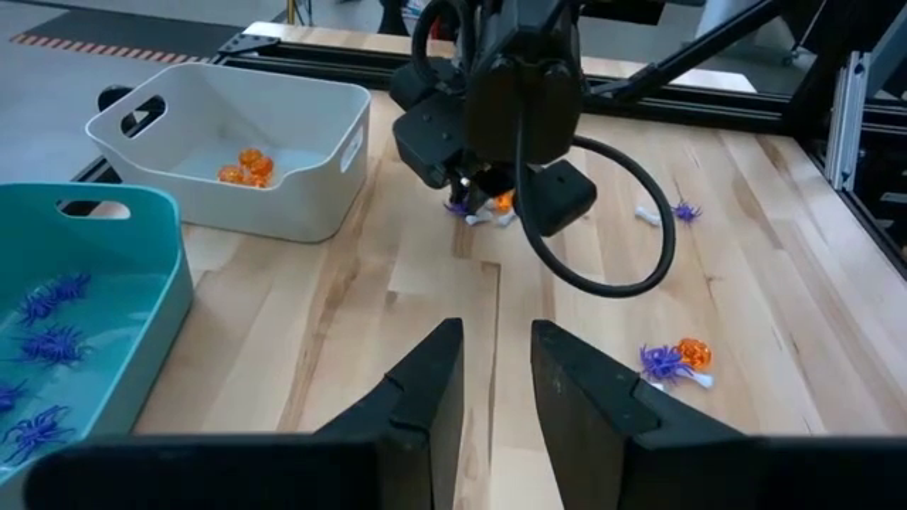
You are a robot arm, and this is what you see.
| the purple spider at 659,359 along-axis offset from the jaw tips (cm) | 18.5 |
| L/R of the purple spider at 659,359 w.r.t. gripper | right |
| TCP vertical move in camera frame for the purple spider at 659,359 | down |
